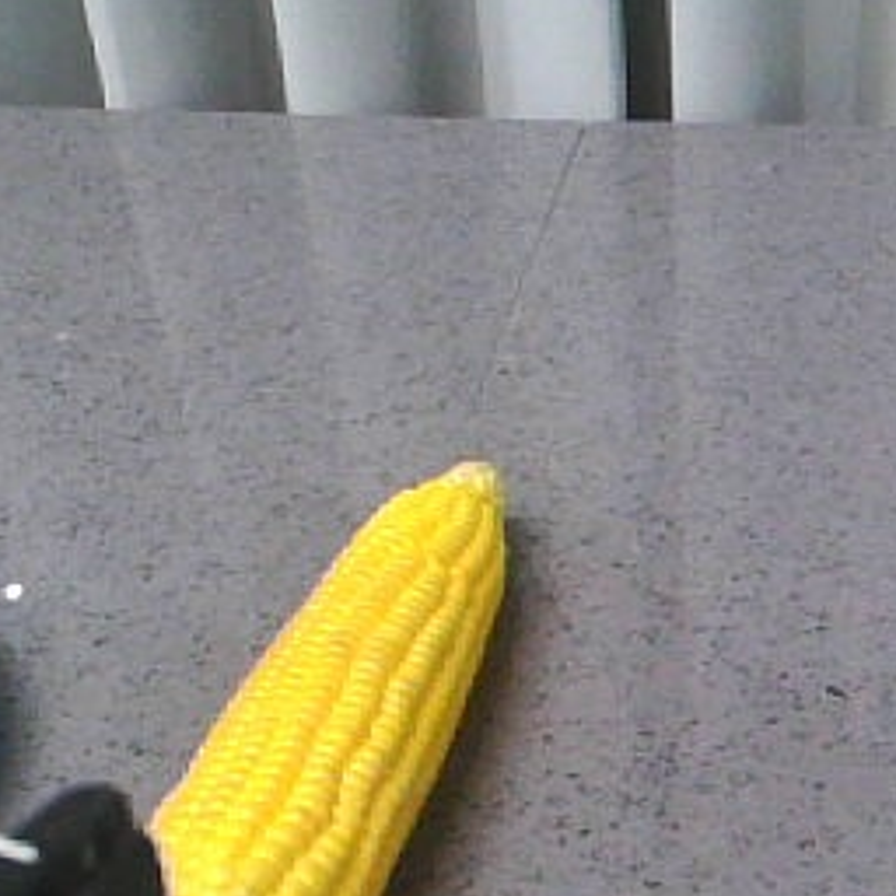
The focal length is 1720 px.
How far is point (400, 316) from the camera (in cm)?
61.8
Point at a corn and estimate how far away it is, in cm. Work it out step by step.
Location: (281, 831)
Edge pixels: (239, 692), (427, 786)
Span in the image = √((427 - 239)² + (786 - 692)²) = 210 px
Actual span ≈ 4.6 cm
Depth = focal length · actual span / span in the image = 1720 · 4.6 / 210 = 37.7 cm
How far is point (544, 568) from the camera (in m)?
0.489
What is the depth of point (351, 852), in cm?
35.4
